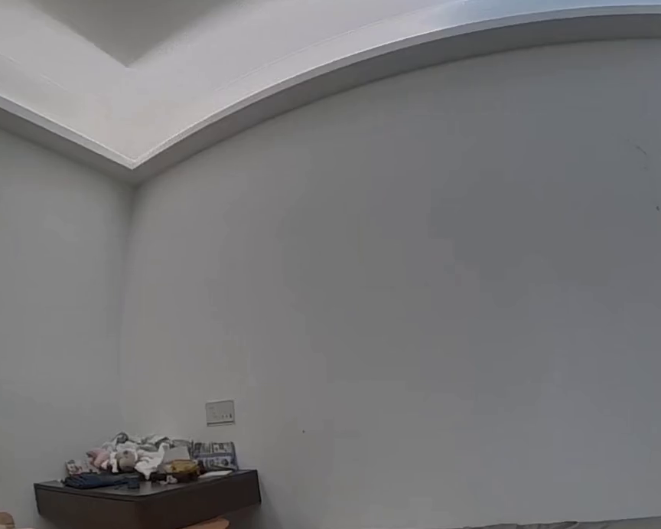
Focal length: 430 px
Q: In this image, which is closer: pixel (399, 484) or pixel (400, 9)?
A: pixel (399, 484)
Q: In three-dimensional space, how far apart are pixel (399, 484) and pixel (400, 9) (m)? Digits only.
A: 2.06
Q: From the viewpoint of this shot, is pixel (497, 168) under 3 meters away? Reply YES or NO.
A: YES
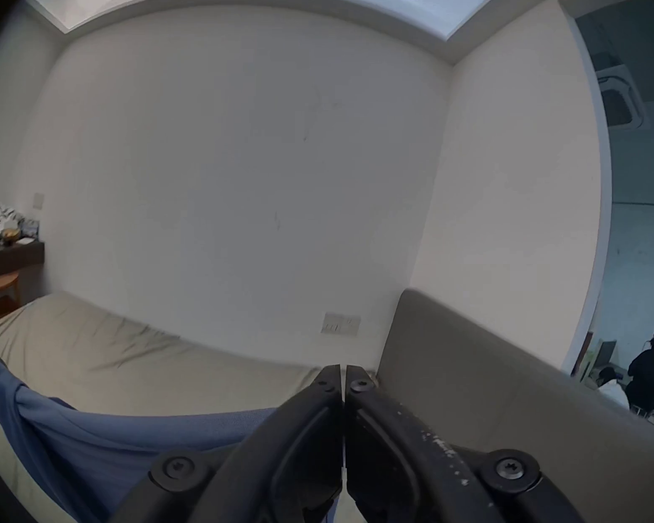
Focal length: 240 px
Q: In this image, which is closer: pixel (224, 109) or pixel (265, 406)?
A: pixel (265, 406)
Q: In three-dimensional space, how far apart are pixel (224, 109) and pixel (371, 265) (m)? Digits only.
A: 1.02
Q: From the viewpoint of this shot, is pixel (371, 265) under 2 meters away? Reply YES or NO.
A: YES
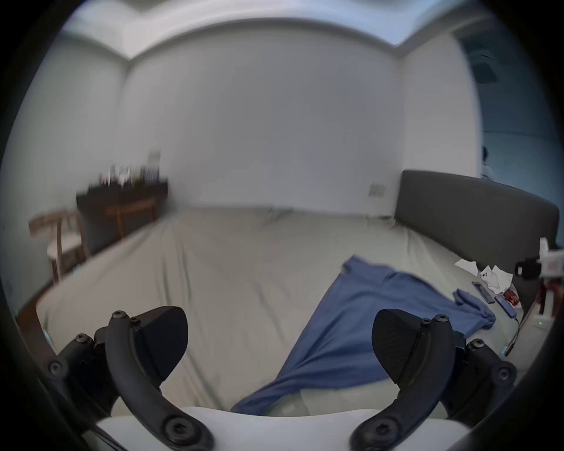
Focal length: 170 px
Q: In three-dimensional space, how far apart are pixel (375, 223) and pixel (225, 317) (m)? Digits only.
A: 1.30
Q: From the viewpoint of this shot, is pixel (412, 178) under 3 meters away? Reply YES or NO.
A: YES
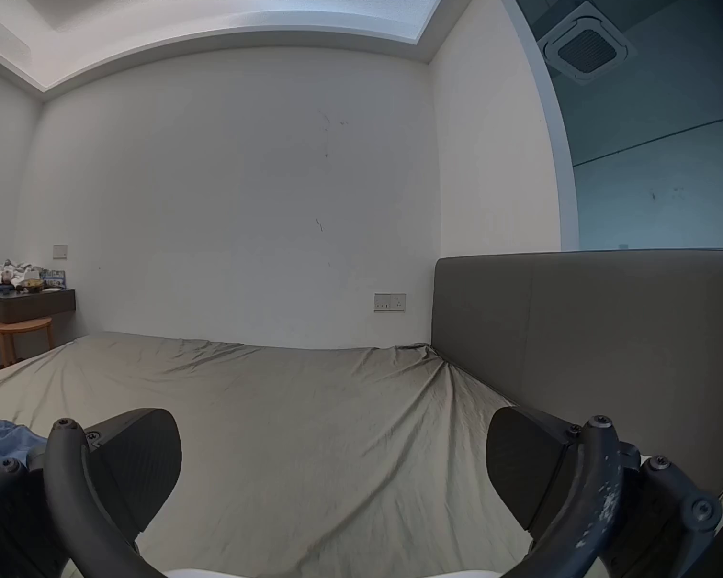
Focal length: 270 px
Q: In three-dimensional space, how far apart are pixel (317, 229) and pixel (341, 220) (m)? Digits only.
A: 0.14
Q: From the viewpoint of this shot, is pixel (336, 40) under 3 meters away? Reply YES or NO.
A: YES
